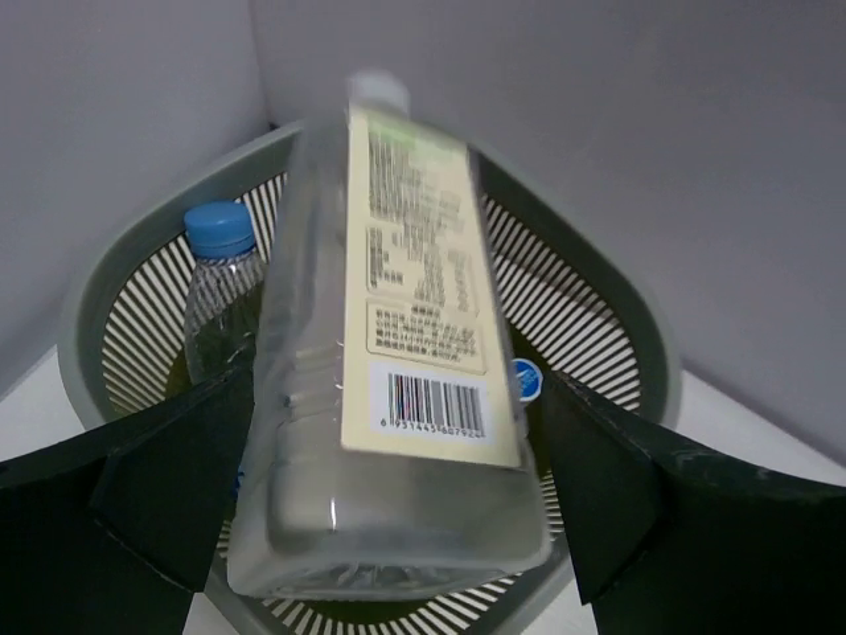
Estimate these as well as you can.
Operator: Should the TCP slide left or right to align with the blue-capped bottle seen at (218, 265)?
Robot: Left
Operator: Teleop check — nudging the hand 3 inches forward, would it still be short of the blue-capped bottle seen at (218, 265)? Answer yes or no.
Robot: Yes
